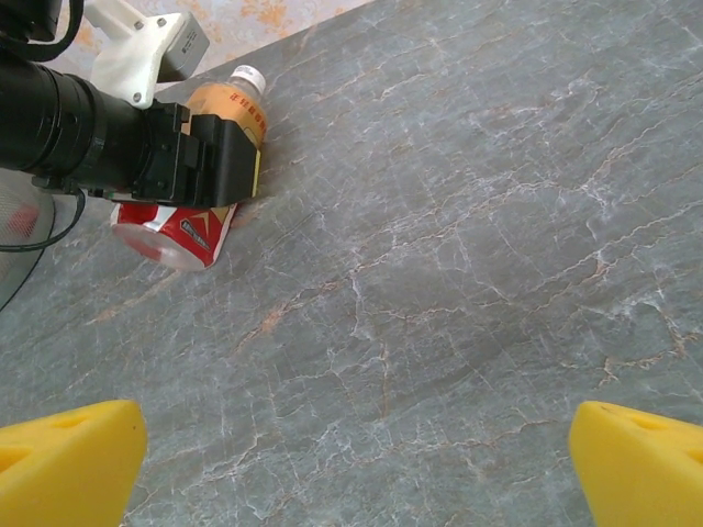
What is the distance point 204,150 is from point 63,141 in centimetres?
7.9

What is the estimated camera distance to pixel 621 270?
0.212 m

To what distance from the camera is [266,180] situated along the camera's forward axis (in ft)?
1.170

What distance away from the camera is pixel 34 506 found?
0.064 metres

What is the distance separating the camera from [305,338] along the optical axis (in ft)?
0.869

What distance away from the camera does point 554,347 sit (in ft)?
0.679

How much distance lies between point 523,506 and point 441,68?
0.304m

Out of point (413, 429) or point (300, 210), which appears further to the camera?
point (300, 210)

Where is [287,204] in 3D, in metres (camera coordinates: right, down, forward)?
(-0.053, -0.043, 0.332)

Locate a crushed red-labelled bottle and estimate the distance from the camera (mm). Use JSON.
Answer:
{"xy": [177, 234], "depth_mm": 288}

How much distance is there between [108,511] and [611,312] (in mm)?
211

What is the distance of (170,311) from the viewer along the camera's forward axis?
0.324m

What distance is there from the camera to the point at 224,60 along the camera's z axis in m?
0.503

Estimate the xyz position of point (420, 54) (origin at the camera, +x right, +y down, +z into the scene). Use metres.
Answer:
(0.054, -0.174, 0.362)

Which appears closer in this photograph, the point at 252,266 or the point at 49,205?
the point at 252,266

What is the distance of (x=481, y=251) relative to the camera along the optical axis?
0.248 metres

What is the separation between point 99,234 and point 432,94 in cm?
33.9

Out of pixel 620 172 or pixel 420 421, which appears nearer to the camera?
pixel 420 421
